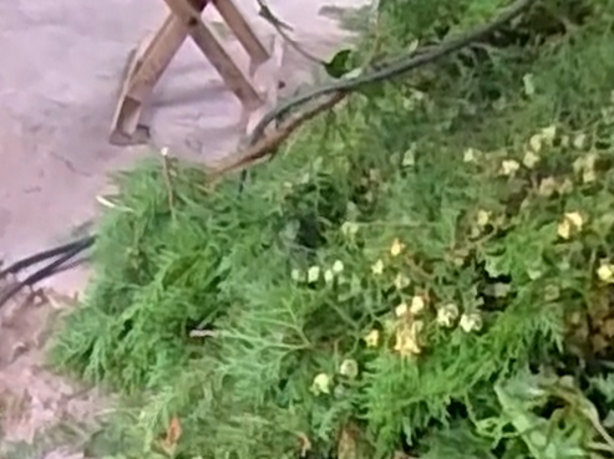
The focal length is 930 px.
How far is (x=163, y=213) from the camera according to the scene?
114.1 centimetres

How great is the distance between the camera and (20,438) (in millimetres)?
917

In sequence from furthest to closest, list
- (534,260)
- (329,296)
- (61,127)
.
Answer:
1. (61,127)
2. (329,296)
3. (534,260)

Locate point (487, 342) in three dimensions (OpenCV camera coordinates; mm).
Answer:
(130, 83, 686)

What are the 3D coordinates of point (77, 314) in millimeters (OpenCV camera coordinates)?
(-264, 98, 1048)

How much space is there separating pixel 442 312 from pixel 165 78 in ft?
2.544

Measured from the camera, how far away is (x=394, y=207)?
873mm

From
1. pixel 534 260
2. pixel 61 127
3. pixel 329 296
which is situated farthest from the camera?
pixel 61 127

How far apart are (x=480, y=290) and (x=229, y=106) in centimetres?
67.9

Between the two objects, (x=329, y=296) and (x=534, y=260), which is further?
(x=329, y=296)

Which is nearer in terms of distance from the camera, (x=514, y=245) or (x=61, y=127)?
(x=514, y=245)

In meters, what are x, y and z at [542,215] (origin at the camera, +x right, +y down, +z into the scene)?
(0.178, -0.009, 0.732)

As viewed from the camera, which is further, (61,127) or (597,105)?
(61,127)

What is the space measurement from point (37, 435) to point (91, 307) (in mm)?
174

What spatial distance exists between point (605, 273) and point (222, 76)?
770 millimetres

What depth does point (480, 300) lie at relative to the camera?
28.65 inches

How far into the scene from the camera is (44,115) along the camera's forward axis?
1422 millimetres

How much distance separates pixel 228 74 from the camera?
1.346 m

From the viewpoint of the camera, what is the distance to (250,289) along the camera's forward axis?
914mm

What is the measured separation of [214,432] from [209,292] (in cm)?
20.7

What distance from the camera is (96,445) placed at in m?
0.911

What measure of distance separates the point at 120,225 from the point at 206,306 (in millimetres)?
251

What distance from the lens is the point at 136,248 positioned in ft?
3.562
